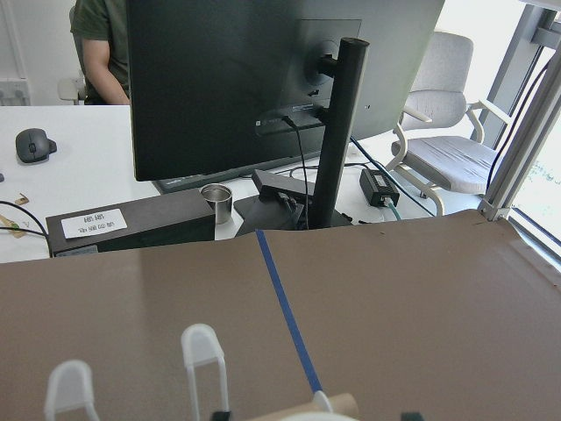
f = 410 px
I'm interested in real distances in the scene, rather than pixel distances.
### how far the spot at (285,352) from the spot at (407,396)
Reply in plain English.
The real-world distance between the spot at (285,352) and the spot at (407,396) is approximately 12.2 centimeters.

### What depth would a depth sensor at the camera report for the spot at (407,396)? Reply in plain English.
The estimated depth of the spot at (407,396) from the camera is 38.2 centimeters.

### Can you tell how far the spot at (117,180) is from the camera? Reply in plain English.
The depth of the spot at (117,180) is 78.4 centimeters.

